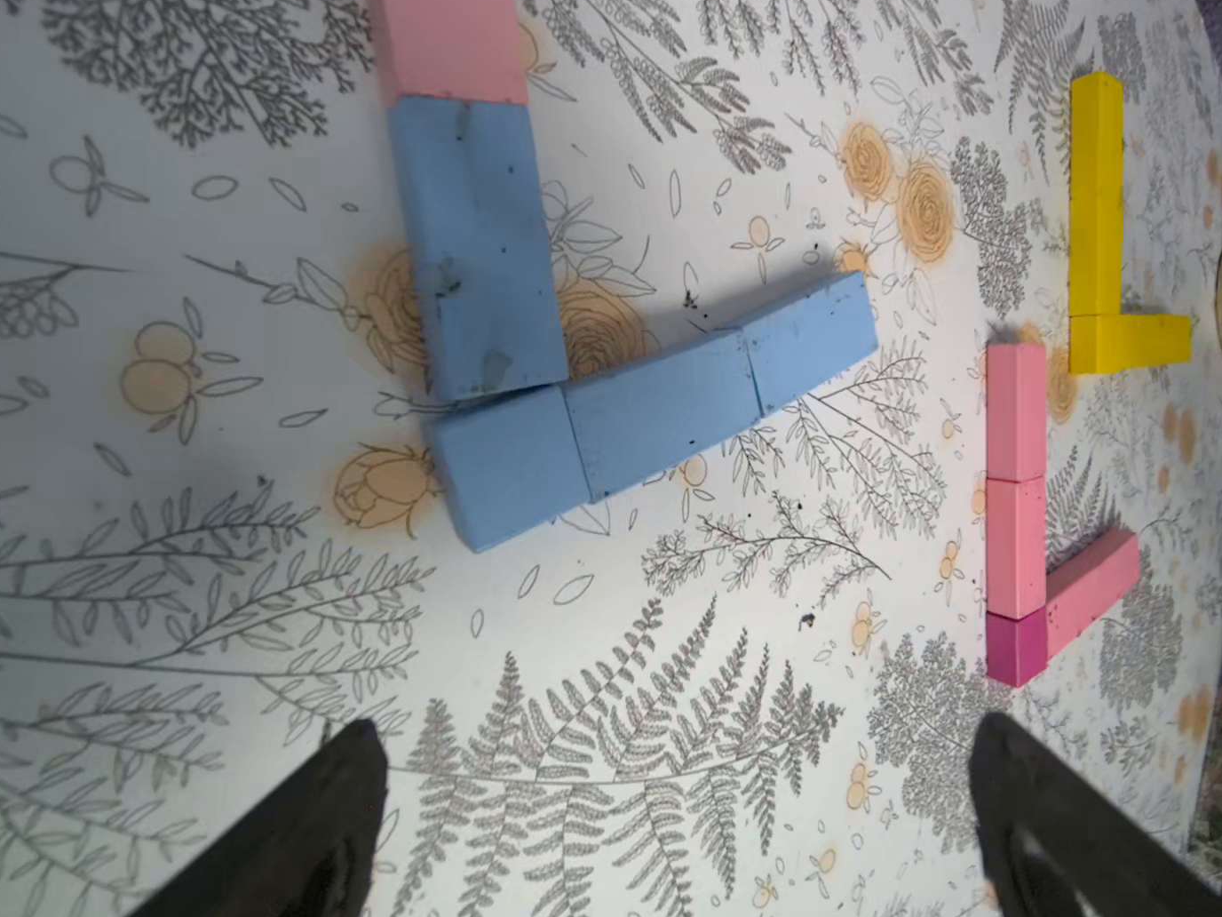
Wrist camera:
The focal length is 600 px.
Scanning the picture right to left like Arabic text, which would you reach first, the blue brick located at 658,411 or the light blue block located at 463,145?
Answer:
the blue brick
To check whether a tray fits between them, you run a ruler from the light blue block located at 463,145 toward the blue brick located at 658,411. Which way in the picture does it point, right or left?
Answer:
right
